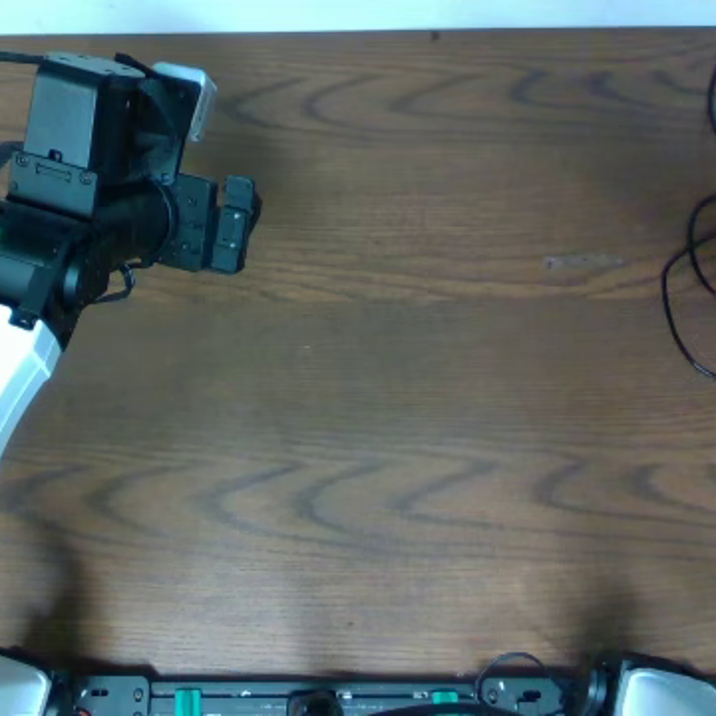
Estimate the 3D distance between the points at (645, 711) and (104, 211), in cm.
50.3
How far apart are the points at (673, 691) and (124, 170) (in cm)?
50.4
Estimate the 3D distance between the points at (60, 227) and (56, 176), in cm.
4.8
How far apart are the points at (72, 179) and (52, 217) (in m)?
0.036
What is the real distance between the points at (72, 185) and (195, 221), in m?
0.127
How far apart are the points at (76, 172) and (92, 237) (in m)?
0.038
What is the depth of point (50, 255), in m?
0.453
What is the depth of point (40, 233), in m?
0.458
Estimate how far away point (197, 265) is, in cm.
61.5
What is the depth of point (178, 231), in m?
0.614
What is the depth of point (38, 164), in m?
0.496
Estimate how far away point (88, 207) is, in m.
0.499
